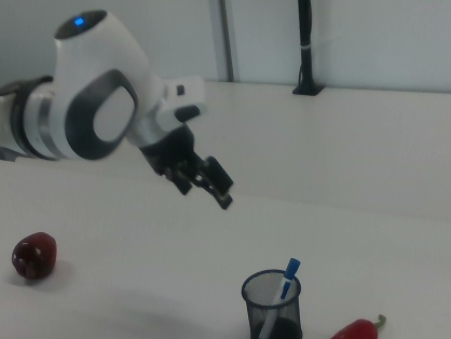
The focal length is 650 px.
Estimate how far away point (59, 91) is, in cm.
75.4
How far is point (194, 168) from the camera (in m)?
0.923
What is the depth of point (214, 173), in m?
0.913
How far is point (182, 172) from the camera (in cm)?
93.9
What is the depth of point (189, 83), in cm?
86.6
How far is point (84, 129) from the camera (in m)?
0.746
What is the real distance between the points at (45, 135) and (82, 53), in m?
0.104
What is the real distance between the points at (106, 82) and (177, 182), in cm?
28.9
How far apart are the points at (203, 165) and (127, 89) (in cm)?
16.9
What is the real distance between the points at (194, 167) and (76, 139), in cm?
21.7
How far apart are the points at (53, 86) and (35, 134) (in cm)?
6.1
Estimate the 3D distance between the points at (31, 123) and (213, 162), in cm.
25.4
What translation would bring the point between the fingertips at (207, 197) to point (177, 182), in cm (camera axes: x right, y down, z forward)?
-4.7, -2.2, 0.7
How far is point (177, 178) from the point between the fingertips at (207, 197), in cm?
5.5
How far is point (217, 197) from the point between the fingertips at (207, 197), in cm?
5.9
